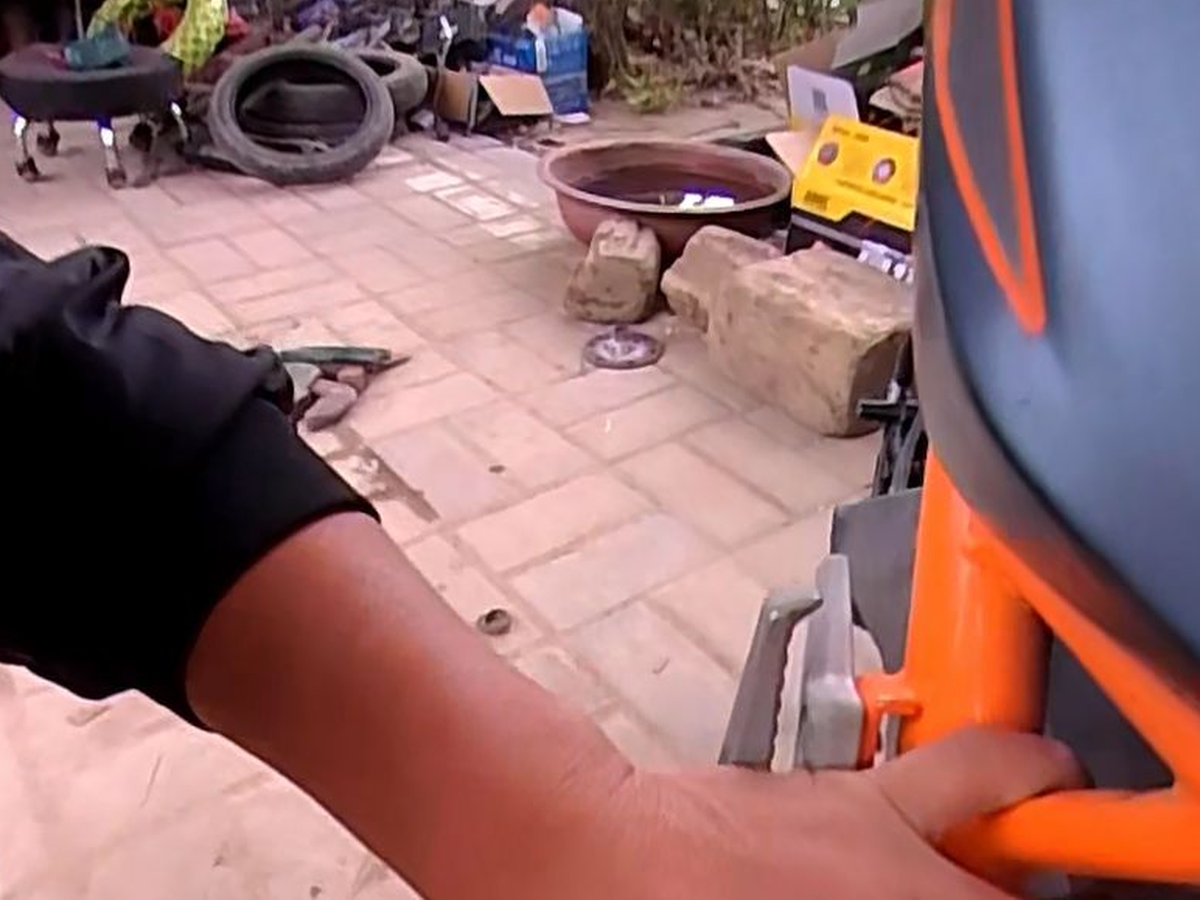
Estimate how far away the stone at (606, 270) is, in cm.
149.6
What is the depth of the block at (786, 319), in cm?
133.4
